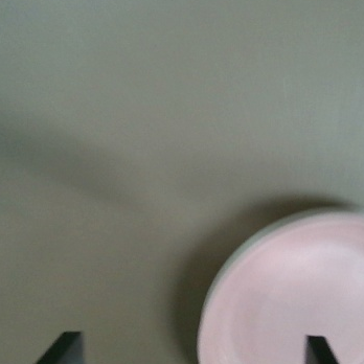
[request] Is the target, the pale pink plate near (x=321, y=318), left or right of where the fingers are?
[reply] right
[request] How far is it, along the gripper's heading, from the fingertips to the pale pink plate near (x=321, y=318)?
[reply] 16.5cm forward.
